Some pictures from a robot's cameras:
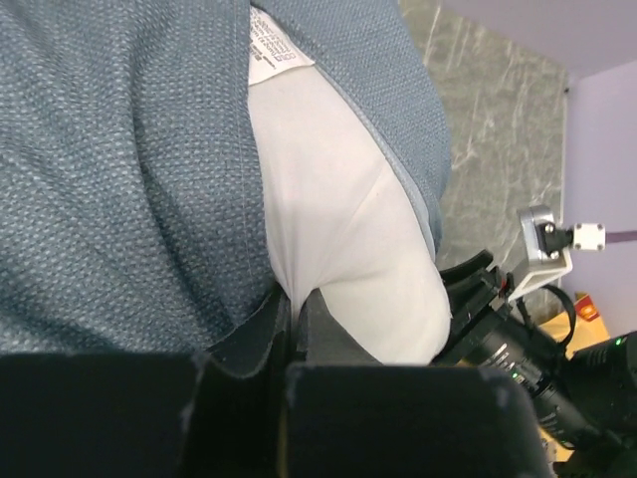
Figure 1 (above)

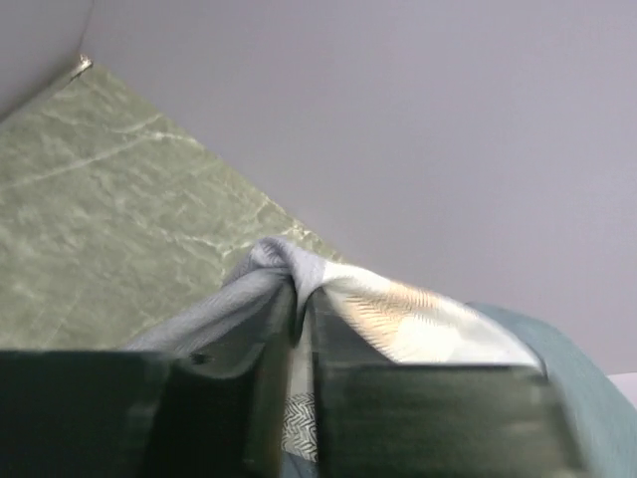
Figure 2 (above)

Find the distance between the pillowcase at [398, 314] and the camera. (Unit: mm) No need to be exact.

approx. 173 mm

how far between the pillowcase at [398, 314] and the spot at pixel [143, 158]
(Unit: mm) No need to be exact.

approx. 529 mm

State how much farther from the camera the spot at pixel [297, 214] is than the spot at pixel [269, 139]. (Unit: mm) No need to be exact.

approx. 114 mm

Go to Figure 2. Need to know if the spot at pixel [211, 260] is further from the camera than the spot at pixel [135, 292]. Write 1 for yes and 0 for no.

1

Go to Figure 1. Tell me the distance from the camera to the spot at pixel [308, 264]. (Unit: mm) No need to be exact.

approx. 141 mm

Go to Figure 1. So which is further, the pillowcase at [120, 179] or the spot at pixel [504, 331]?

the spot at pixel [504, 331]

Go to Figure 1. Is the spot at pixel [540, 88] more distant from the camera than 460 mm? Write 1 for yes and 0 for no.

1

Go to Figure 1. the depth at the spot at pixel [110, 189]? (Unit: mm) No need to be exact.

approx. 119 mm

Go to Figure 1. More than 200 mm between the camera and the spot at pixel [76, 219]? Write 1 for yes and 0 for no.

0

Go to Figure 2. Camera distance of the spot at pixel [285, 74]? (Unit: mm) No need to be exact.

approx. 534 mm

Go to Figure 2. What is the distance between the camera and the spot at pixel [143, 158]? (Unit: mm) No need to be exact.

approx. 582 mm

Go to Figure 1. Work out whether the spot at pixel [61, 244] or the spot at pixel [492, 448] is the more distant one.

the spot at pixel [61, 244]

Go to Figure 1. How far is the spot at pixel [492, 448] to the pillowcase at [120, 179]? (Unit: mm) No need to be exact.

approx. 122 mm

